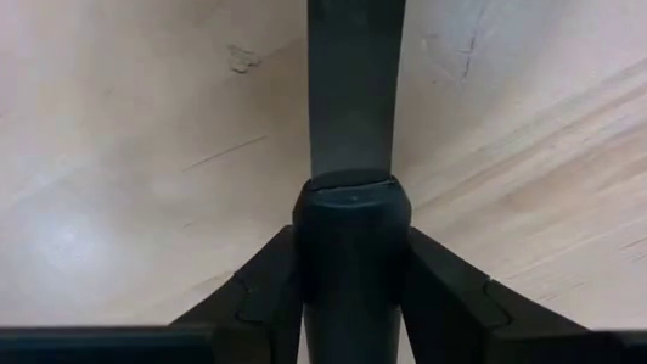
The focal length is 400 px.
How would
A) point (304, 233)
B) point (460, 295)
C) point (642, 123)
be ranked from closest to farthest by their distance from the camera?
point (460, 295) → point (304, 233) → point (642, 123)

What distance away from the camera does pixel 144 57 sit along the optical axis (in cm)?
9.6

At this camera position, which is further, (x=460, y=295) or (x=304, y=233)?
(x=304, y=233)

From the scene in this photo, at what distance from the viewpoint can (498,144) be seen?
109mm

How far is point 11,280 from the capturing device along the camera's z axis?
11.5cm

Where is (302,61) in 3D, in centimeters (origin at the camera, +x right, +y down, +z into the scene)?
(-0.5, -3.0, 9.9)

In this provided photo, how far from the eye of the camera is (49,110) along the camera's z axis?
0.324ft

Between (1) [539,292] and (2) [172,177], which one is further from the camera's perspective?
(1) [539,292]

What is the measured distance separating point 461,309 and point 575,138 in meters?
0.073

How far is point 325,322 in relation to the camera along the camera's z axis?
0.097 meters

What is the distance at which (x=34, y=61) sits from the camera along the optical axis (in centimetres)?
9.4

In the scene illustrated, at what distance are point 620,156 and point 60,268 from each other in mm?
166

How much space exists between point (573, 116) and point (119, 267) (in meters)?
0.136

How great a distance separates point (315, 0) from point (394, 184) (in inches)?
1.67

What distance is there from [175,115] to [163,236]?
36mm

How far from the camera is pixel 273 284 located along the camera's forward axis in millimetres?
72

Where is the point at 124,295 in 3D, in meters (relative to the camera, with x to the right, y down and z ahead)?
(-0.062, 0.035, 0.119)

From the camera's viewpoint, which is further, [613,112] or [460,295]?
[613,112]

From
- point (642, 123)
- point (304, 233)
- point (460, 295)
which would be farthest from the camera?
point (642, 123)

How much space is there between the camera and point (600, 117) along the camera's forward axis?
109mm

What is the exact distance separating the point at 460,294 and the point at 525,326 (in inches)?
0.47

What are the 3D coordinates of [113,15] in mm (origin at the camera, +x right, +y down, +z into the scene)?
(-50, -40, 92)

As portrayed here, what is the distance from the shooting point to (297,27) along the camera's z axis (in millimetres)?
96
